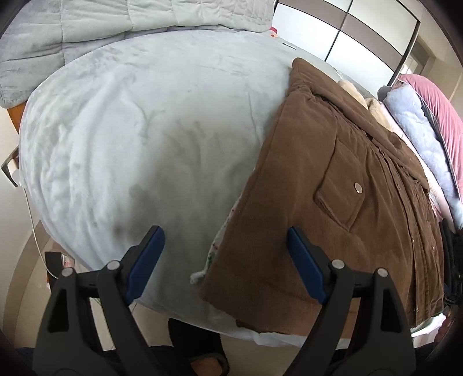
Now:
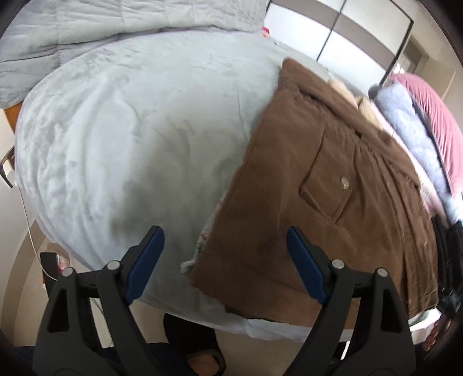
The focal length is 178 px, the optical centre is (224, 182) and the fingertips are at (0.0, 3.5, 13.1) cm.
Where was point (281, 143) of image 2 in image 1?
[295, 146]
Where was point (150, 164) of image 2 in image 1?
[158, 168]
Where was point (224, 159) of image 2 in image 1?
[236, 163]
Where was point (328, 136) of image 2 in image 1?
[341, 139]
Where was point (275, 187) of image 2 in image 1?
[288, 193]
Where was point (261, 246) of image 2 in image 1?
[273, 257]
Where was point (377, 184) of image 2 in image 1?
[389, 188]
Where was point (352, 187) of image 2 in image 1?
[365, 192]
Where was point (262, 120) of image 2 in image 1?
[276, 122]
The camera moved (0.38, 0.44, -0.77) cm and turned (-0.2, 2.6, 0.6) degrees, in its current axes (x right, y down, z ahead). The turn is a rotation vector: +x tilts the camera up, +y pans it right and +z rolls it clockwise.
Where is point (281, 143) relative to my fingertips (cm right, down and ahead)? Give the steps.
In image 1: (295, 146)
Lens distortion: small
With the camera's turn undone = (295, 146) rotated by (0.2, -2.6, -0.6) degrees = (285, 145)
Shift in x = 285 - 281 = 4 px, too small to triangulate
Depth ≈ 16.8 cm
Right of the camera ≈ 5.6 cm
Down from the camera ≈ -3.9 cm
From the fingertips = (right, down, depth) - fingertips = (5.6, -3.9, 16.8) - (0.0, 3.5, 13.1) = (5.6, -7.4, 3.7) cm
Is that point where the fingertips would close? no
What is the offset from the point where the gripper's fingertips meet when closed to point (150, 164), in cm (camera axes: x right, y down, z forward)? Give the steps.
In image 1: (158, 168)
Lens distortion: small
With the camera's turn undone = (158, 168) rotated by (0.2, -2.6, -0.6) degrees = (148, 168)
Shift in y = 168 - 164 = 4 px, too small to triangulate
Depth ≈ 15.1 cm
Right of the camera ≈ -6.7 cm
Down from the camera ≈ -1.7 cm
From the fingertips = (right, down, depth) - fingertips = (-6.7, -1.7, 15.1) - (0.0, 3.5, 13.1) = (-6.7, -5.2, 2.0) cm
Is that point where the fingertips would close? no
